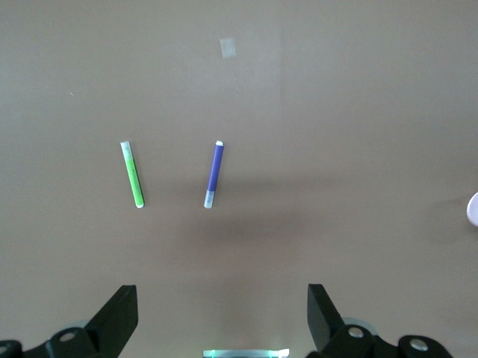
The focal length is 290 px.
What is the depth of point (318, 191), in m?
0.550
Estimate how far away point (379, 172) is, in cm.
53.8
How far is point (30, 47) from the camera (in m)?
0.505
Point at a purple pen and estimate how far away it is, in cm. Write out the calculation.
Position in the image: (219, 145)
Endpoints: (207, 208), (220, 141)
Apparent span = √((220 − 207)² + (208 − 141)²) = 68 px
Physical span ≈ 13.2 cm
Distance from the camera = focal length × physical span / apparent span = 290 × 13.2 / 68 = 56.3 cm
